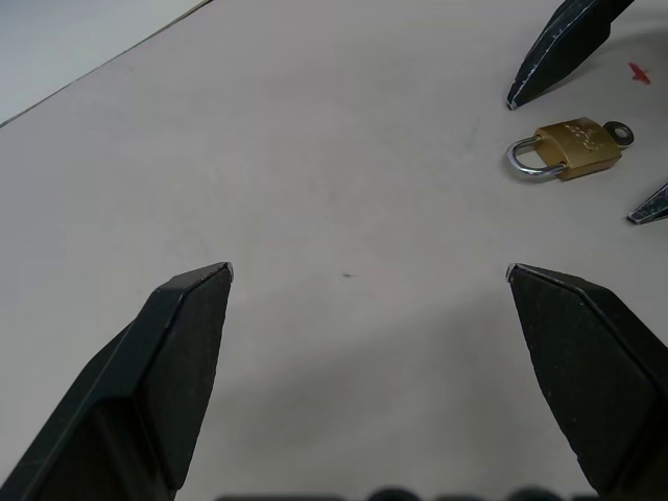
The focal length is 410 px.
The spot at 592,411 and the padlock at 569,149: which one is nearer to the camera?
The spot at 592,411.
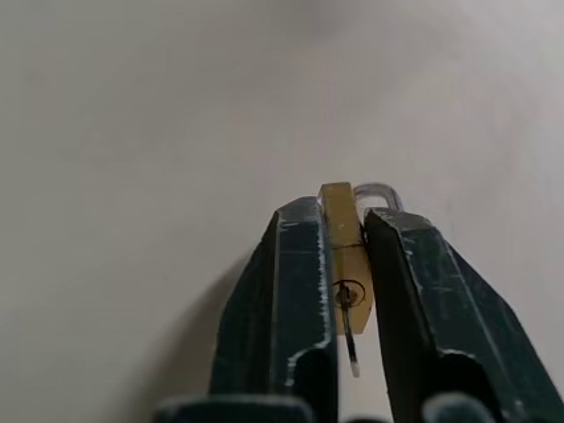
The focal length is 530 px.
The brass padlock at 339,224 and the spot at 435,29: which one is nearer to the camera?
The brass padlock at 339,224.
